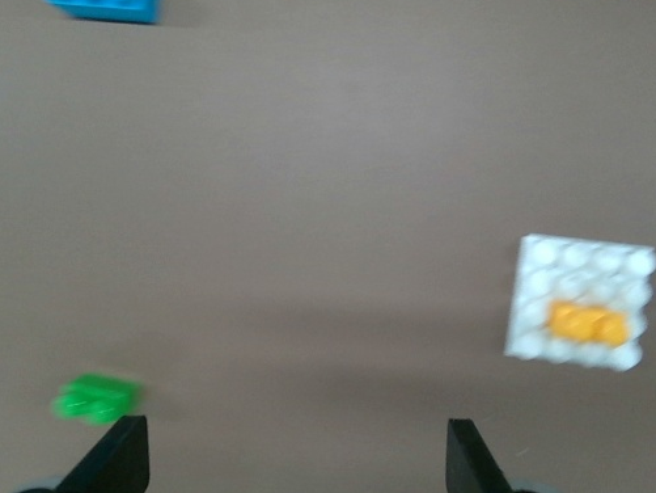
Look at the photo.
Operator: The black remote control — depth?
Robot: Black remote control not visible.
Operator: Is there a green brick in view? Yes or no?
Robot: Yes.
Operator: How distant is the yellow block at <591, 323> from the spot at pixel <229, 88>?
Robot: 0.429 m.
